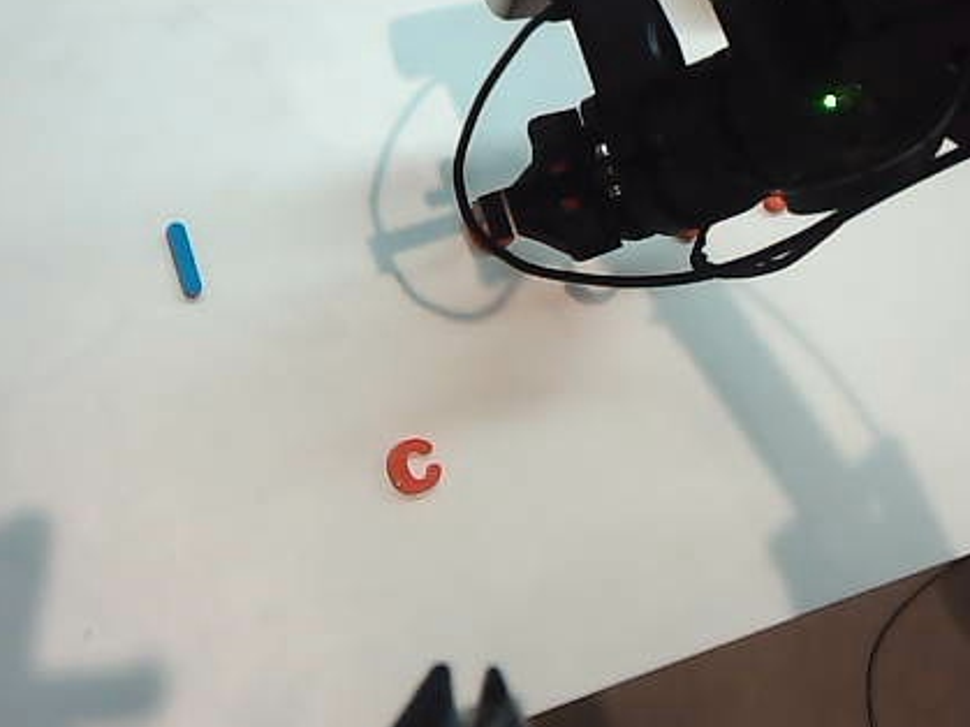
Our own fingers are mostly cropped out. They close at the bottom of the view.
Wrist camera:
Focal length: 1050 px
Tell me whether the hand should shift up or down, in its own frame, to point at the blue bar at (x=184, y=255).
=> To aim directly at the blue bar at (x=184, y=255), the end effector must shift, in its own frame, down.
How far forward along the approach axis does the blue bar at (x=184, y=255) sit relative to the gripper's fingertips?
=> For the fingertips to be even with the blue bar at (x=184, y=255), the arm must advance 321 mm.
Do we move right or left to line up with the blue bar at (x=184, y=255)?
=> With respect to the fingers, the blue bar at (x=184, y=255) is located on the left.
